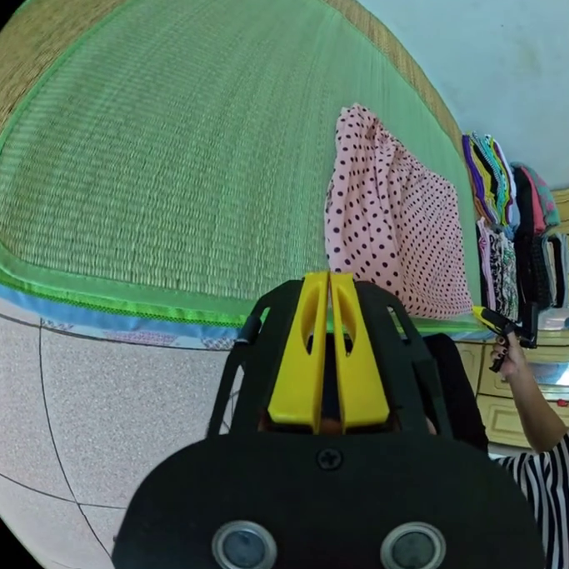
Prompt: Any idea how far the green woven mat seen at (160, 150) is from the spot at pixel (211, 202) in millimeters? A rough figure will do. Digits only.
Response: 89

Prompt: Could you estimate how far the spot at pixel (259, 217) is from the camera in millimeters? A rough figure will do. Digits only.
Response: 290

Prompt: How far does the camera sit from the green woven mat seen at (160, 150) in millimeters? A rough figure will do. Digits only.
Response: 226

